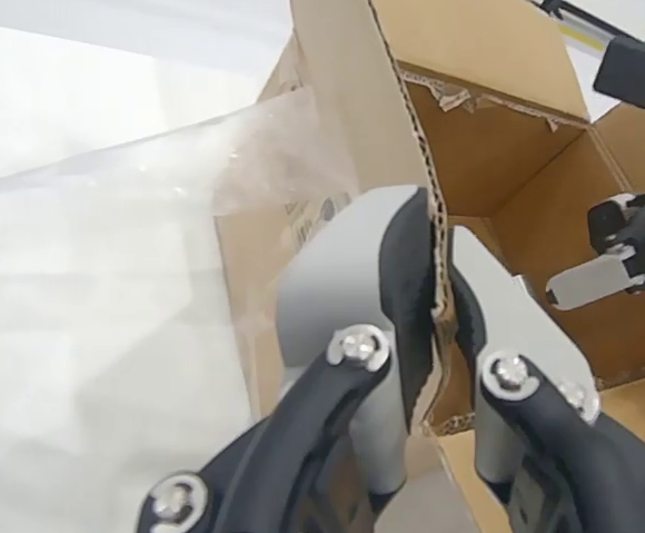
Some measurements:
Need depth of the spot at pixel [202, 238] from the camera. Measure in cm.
41.4 cm
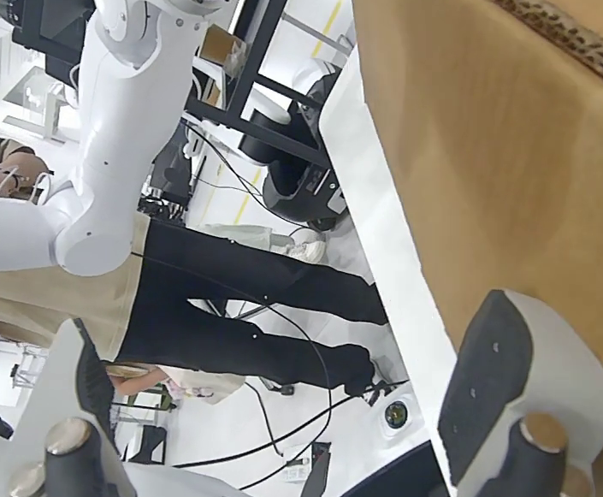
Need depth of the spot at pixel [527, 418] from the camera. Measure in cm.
7.1 cm
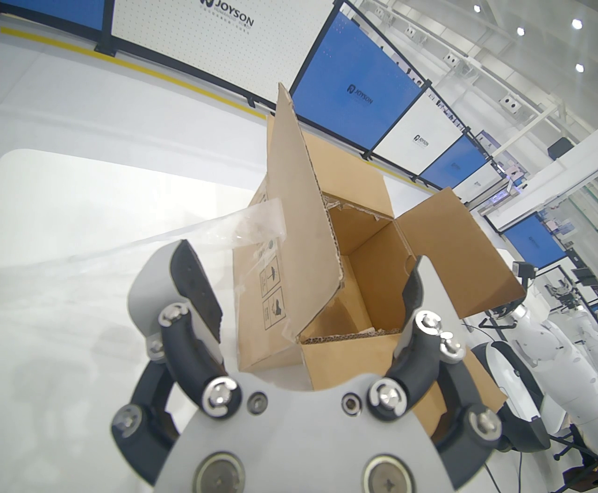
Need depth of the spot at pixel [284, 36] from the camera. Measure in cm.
181.1 cm
